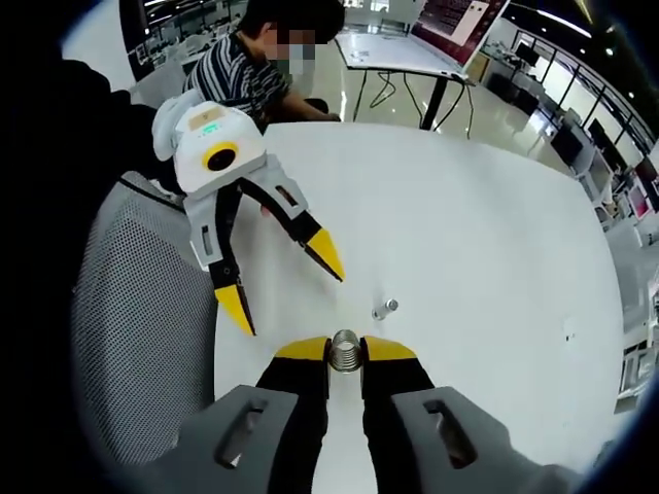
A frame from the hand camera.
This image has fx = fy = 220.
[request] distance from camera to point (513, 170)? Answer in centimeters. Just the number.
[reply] 39.4
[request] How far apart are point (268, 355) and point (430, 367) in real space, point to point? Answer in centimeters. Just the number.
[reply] 18.8
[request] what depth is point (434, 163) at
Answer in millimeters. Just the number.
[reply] 366
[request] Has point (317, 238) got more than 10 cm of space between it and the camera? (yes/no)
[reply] yes
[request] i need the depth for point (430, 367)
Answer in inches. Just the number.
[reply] 8.2
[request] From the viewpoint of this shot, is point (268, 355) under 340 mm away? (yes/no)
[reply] yes
